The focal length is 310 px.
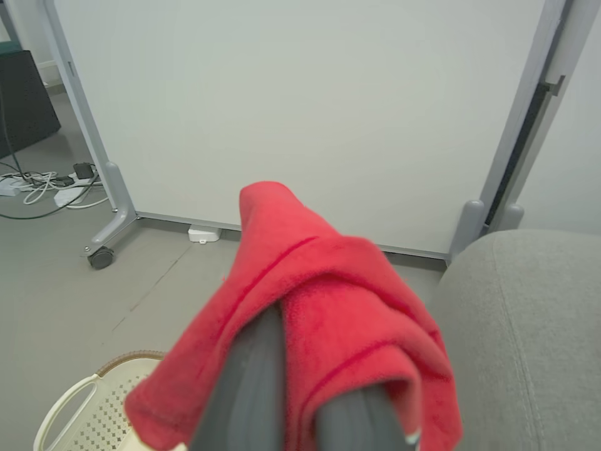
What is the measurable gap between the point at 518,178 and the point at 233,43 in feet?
2.062

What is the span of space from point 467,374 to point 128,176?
2.982ft

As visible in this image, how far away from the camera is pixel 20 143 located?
157.3 centimetres

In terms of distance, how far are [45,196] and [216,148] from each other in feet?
2.921

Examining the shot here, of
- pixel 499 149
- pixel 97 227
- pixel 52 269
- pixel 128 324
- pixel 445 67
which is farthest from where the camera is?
pixel 97 227

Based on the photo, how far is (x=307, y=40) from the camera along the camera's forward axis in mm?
555

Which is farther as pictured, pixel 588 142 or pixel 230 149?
pixel 230 149

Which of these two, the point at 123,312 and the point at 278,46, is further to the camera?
the point at 123,312

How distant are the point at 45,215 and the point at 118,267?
476mm

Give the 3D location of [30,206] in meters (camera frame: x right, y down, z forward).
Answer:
(-1.002, -0.071, 1.110)

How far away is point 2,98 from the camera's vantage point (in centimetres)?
141.5

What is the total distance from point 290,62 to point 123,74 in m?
0.395

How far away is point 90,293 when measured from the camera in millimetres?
768

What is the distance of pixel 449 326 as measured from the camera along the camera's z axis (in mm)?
387

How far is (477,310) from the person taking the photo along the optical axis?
340mm

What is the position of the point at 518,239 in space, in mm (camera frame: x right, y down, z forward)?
(285, 18, 392)

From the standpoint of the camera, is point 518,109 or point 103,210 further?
point 103,210

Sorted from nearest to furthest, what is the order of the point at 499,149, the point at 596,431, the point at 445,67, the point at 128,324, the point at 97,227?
the point at 596,431 → the point at 445,67 → the point at 499,149 → the point at 128,324 → the point at 97,227

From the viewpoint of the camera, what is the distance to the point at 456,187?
25.59 inches

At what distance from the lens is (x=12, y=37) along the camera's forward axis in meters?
1.605

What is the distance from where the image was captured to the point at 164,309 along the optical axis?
725 mm

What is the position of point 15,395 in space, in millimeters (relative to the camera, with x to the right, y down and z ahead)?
(-545, 326, 558)

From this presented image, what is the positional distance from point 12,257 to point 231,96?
83.2cm
